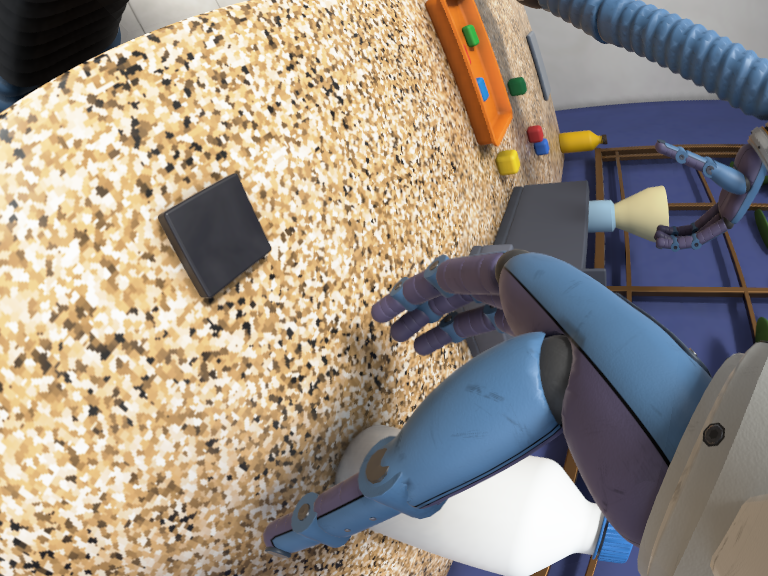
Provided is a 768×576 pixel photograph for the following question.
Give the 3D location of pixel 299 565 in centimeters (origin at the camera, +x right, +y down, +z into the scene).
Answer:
(-6.5, 21.5, 23.3)

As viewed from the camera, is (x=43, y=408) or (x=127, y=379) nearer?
(x=43, y=408)

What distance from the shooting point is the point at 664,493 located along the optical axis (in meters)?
0.045

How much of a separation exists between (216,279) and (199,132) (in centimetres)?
8.2

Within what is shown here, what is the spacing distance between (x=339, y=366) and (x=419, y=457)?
0.191 m

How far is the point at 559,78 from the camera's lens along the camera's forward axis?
157.7 cm

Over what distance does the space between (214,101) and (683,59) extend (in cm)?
52.9

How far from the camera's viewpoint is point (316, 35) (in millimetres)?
245

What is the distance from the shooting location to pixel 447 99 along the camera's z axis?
16.86 inches

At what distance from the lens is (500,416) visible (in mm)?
80

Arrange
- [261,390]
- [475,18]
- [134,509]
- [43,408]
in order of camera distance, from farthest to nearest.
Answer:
[475,18] > [261,390] > [134,509] > [43,408]

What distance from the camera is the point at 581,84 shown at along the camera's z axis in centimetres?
154.1

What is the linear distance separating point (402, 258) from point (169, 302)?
0.217 meters

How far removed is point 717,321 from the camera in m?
0.558

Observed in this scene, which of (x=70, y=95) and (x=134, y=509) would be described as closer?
(x=70, y=95)

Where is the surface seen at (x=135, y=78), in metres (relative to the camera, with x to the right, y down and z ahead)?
(-0.126, -0.106, 0.142)

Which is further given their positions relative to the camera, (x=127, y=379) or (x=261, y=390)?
(x=261, y=390)

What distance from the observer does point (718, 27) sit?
946mm

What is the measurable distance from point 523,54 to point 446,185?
0.726m

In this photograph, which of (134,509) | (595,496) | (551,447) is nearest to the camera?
(595,496)

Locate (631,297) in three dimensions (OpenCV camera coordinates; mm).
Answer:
(510, 20, 665)

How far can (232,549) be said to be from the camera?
18.8 centimetres

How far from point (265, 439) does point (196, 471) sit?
52 millimetres
